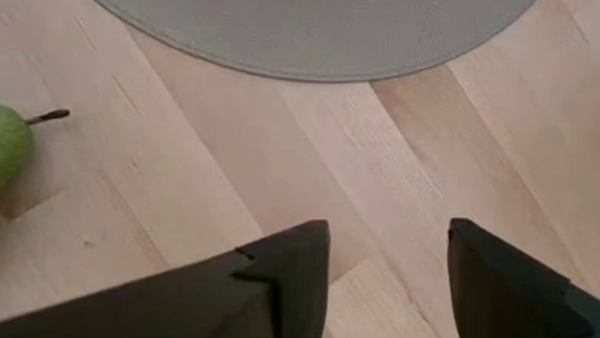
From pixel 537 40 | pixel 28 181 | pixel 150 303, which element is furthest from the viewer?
pixel 537 40

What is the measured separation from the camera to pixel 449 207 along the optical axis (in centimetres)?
27.3

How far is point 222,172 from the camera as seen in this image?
0.845ft

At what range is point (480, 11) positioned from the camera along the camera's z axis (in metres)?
0.287

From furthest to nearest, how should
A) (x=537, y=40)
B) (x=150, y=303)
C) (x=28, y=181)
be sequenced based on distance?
(x=537, y=40), (x=28, y=181), (x=150, y=303)

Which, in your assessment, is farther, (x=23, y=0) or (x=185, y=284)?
(x=23, y=0)

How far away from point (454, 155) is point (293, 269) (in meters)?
0.223

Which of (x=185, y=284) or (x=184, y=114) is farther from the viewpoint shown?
(x=184, y=114)

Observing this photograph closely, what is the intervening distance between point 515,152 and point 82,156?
23.4 cm

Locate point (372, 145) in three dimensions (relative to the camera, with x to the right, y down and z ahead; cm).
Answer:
(4.0, -1.3, 27.0)

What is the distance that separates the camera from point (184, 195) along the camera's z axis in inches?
9.99

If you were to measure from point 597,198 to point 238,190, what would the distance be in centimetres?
21.3

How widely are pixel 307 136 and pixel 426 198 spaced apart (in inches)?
2.91

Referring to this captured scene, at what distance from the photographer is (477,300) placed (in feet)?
0.270

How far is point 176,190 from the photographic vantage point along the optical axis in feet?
0.832

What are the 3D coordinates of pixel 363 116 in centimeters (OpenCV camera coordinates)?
(3.5, -2.9, 27.1)

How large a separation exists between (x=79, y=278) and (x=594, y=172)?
290 mm

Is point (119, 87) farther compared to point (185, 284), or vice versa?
point (119, 87)

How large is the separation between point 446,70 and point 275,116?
4.08 inches

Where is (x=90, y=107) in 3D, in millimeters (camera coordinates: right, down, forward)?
(-102, -31, 252)

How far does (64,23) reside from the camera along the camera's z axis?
254mm

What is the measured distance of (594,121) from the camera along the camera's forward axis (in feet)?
0.959

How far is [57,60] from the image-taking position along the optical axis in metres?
0.252
